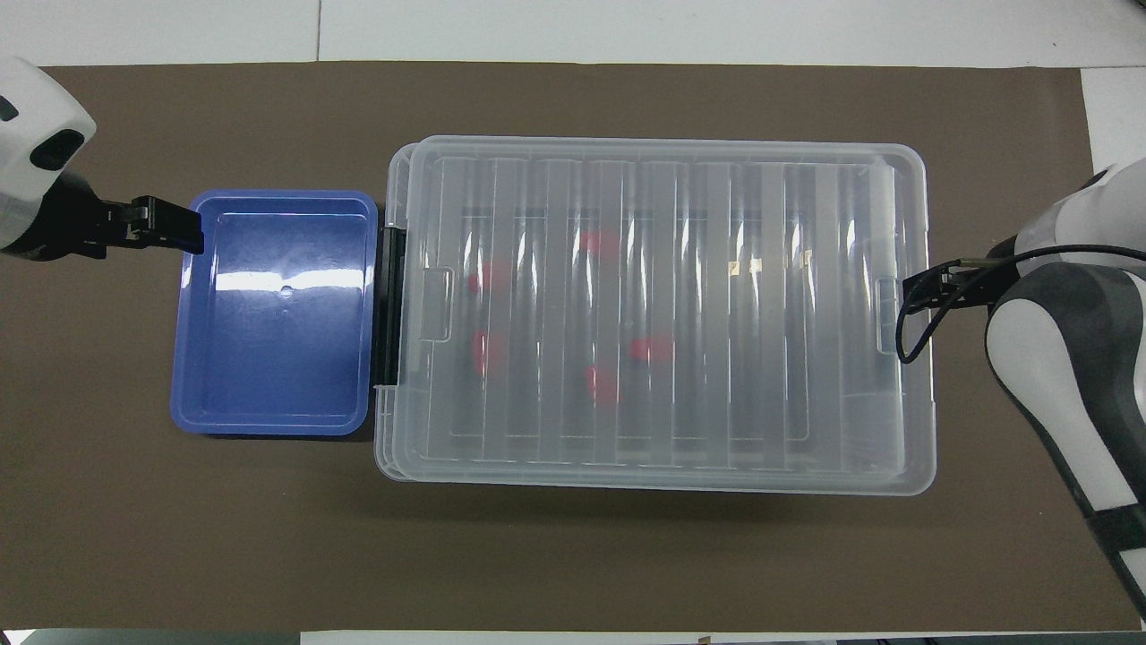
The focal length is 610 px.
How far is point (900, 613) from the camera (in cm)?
81.3
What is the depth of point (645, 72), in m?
0.895
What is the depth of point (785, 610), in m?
0.813
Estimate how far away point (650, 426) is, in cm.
67.0
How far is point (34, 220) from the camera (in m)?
0.410
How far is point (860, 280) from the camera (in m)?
0.675
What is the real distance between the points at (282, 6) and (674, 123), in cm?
61.0
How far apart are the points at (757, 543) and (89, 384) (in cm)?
93.9
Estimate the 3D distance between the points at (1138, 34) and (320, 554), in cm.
138.5
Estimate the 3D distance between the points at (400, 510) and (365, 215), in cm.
40.7
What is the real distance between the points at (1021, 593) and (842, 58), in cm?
78.0
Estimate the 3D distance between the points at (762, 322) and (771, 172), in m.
0.172
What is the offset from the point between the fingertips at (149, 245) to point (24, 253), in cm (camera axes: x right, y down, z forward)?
0.8, 2.3, -13.9
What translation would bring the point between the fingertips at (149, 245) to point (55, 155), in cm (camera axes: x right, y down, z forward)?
6.0, -3.5, -17.5
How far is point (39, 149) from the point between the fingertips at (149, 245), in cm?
19.8
